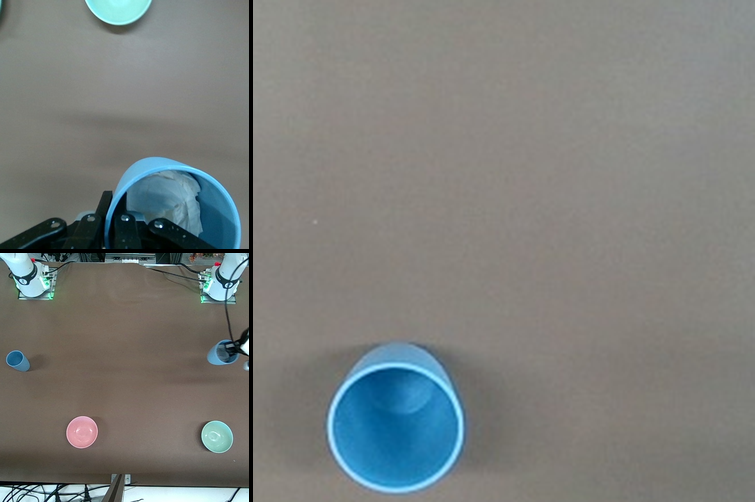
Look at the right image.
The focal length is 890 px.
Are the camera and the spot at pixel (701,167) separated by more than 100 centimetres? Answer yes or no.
No
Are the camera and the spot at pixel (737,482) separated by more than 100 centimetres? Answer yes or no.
No
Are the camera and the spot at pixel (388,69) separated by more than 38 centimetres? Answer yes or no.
Yes
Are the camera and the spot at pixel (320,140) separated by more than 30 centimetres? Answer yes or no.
Yes
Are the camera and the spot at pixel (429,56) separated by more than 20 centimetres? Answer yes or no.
Yes
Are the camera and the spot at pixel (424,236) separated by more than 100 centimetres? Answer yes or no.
No
